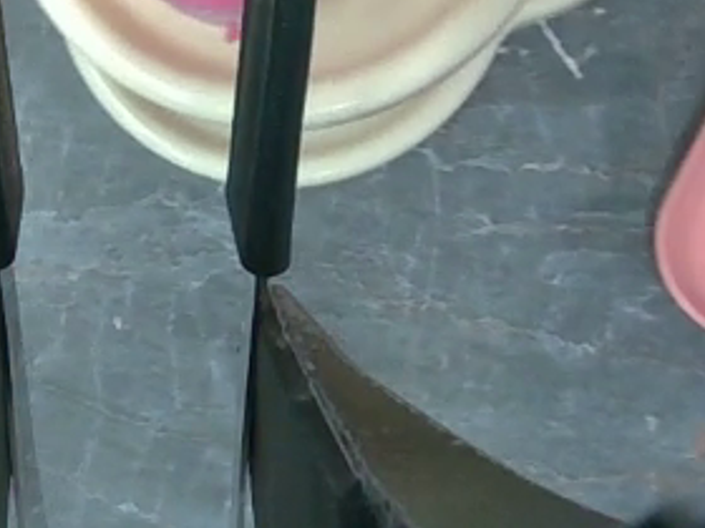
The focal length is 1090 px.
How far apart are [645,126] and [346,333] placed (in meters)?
0.126

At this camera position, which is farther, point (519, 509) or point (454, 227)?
point (454, 227)

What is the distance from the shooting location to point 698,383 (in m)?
0.405

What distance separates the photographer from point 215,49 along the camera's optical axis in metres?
0.263

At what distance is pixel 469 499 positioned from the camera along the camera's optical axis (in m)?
0.082

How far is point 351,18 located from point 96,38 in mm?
62

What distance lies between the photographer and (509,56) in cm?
39.7

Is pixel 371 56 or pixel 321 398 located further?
pixel 371 56

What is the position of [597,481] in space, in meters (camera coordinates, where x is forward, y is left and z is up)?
(0.406, -0.082, -0.075)

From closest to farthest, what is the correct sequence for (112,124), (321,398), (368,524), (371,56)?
(368,524) → (321,398) → (371,56) → (112,124)

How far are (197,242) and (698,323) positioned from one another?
175mm

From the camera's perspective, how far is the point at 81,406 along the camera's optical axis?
0.403 meters

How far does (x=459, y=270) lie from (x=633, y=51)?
9.7 cm

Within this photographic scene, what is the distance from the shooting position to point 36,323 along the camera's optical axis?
40.1 centimetres

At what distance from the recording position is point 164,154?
0.387 metres

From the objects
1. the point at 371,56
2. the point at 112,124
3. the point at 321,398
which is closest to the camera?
the point at 321,398

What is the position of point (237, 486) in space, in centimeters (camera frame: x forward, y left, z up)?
(40.5, 4.3, -8.1)

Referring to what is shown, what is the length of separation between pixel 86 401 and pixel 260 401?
290 mm

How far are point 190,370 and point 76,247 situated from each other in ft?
0.205

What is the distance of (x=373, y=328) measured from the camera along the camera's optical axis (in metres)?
0.402

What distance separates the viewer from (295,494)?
0.104 m

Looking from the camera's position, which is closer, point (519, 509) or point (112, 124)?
point (519, 509)

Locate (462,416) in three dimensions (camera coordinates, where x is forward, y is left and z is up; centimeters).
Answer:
(40.4, -3.6, -5.3)
